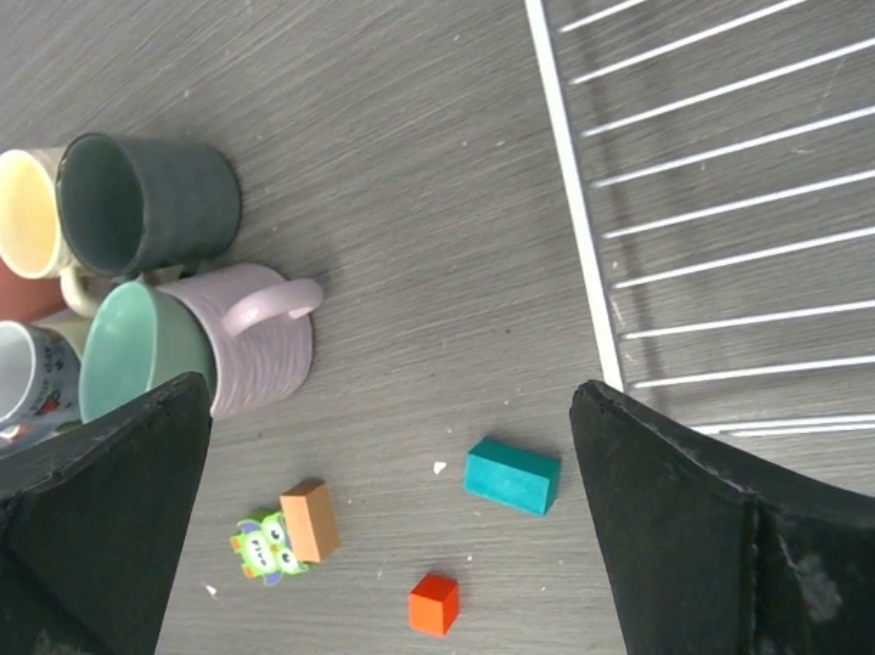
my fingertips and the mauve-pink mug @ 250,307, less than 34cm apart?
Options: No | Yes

Yes

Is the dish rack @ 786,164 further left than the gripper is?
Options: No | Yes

No

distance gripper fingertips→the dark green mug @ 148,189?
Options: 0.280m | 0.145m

0.280m

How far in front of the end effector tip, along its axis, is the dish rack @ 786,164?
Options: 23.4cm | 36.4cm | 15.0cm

15.0cm

